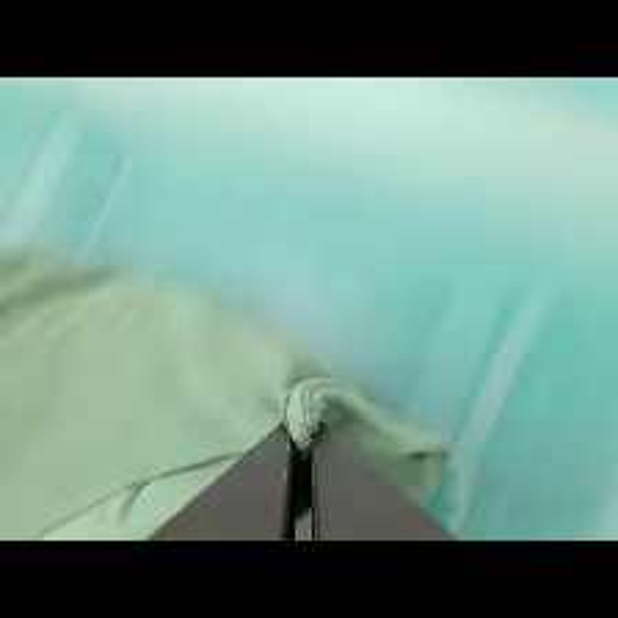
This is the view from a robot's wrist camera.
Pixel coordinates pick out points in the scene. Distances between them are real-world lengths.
The segment joining pixel (417, 517) and pixel (246, 467) has a length of 39 mm.
The segment joining pixel (280, 453) and pixel (382, 514) has a length of 35 mm.
Pixel (246, 467) has a depth from the camera of 135 mm.
From where the picture was taken, pixel (395, 495) is about 122 mm away.
